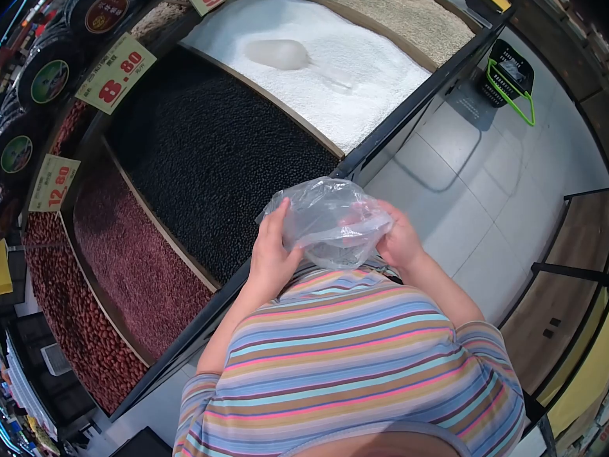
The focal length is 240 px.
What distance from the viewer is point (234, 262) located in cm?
54.5

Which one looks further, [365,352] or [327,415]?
[365,352]

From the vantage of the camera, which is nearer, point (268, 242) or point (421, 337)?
point (421, 337)

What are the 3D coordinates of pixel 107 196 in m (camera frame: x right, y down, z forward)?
(-0.621, -0.108, 0.569)

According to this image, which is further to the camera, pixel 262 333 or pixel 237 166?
pixel 237 166

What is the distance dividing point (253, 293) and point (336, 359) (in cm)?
18.3

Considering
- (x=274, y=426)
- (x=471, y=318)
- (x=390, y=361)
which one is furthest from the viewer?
(x=471, y=318)

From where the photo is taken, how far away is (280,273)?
1.180 feet

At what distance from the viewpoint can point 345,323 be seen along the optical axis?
0.780 feet

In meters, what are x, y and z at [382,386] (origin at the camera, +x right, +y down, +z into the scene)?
(0.068, 0.134, 0.166)

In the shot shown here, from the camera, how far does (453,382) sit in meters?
0.156

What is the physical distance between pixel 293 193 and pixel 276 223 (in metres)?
0.059

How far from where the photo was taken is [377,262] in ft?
1.439

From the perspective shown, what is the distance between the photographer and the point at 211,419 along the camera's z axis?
17.6cm

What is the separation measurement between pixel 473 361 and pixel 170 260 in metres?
0.652

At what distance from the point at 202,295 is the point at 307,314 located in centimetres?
44.9

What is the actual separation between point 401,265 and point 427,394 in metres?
0.214

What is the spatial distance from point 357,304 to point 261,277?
0.508 ft

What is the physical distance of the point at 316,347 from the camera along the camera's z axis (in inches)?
8.59

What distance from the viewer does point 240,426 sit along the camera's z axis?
0.156 m

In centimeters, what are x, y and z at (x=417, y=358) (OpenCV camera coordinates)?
(10.8, 12.0, 18.5)

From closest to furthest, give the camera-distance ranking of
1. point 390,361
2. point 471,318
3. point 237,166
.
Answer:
1. point 390,361
2. point 471,318
3. point 237,166

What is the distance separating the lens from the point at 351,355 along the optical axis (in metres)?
0.203
